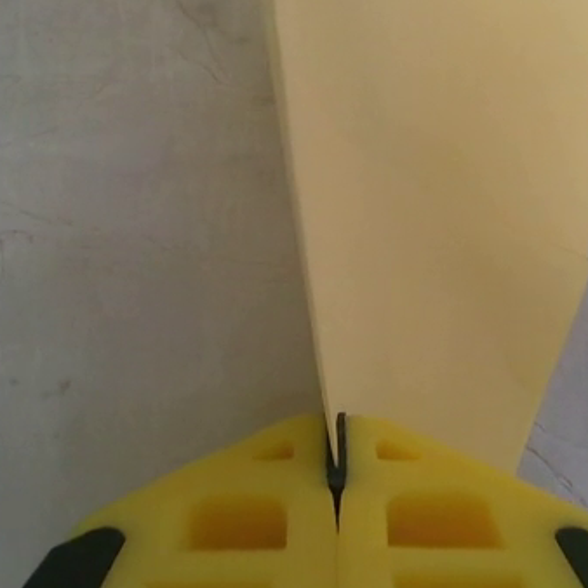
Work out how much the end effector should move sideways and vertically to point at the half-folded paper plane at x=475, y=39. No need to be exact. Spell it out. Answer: right: twenty-six millimetres, up: forty-three millimetres
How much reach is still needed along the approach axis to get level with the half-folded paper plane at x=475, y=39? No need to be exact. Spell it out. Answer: fifty-nine millimetres
